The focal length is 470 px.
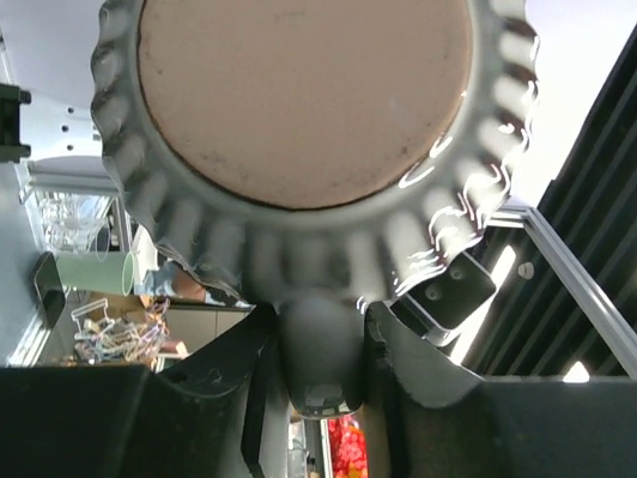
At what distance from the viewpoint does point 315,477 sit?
3684mm

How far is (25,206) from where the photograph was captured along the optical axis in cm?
76.3

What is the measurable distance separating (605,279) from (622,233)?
24.4 centimetres

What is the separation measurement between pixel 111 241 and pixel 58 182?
1.609ft

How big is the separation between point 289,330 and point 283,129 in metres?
0.041

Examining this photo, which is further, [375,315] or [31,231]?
[31,231]

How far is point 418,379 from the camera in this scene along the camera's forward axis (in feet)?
0.231

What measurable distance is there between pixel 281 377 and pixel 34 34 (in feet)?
2.508

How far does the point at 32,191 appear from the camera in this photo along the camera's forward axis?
2.556 ft

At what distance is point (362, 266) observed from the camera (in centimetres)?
9.2

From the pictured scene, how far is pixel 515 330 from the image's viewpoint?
2.867 meters

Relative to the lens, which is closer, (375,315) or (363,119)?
(363,119)

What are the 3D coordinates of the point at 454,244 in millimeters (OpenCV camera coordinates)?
(28, 1, 97)

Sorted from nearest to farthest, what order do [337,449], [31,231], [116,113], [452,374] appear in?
[452,374], [116,113], [31,231], [337,449]

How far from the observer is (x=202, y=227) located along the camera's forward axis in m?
0.095

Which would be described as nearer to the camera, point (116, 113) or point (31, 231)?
point (116, 113)

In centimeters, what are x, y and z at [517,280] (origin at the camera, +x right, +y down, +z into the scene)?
(121.0, 25.4, 279.3)

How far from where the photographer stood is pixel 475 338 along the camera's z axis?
3178 millimetres

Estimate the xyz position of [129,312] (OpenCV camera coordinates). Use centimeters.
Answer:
(-142.0, 55.0, 356.3)

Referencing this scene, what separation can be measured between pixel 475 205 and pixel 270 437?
5.8cm

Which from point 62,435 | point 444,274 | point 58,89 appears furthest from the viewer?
point 58,89

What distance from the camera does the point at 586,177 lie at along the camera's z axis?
91.25 inches
